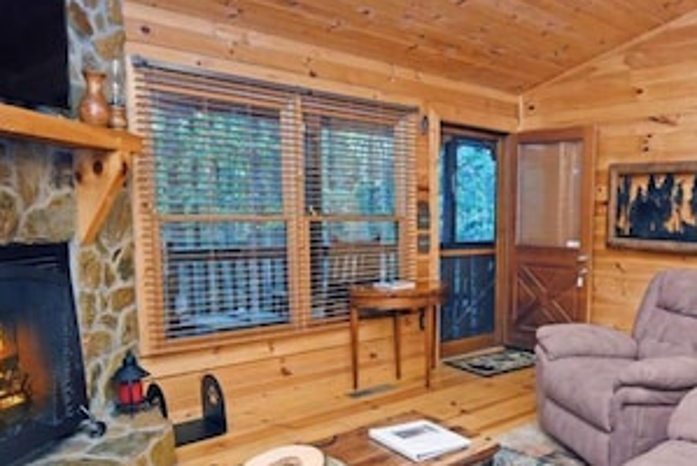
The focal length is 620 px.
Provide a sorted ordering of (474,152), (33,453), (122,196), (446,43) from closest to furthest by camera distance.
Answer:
(33,453), (122,196), (446,43), (474,152)

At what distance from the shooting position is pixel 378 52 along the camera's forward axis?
14.5ft

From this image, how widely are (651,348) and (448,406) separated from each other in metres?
1.37

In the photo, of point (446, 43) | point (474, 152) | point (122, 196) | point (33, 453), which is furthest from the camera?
point (474, 152)

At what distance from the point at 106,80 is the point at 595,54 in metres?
3.36

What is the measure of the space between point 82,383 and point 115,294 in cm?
50

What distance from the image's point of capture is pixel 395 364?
15.3 feet

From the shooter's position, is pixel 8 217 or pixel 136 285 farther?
pixel 136 285

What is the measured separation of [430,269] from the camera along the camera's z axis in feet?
15.9

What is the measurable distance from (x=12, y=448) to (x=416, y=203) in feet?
9.43

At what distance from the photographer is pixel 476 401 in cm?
401

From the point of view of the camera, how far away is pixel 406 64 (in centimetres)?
462

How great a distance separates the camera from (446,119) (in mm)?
4937

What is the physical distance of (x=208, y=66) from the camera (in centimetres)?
389

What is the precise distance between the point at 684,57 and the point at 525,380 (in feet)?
8.57

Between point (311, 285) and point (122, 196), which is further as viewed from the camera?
point (311, 285)

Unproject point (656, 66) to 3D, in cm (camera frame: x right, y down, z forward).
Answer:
(226, -123, 426)

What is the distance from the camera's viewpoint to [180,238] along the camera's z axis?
3.89 m

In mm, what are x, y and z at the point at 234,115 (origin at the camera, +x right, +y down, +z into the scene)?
(-608, -677, 4018)

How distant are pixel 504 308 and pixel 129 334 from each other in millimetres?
3136

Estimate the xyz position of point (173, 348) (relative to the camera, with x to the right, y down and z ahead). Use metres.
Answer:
(-0.93, 0.67, 3.82)

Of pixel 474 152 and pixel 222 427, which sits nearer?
pixel 222 427

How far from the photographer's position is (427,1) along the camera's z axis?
3808 millimetres
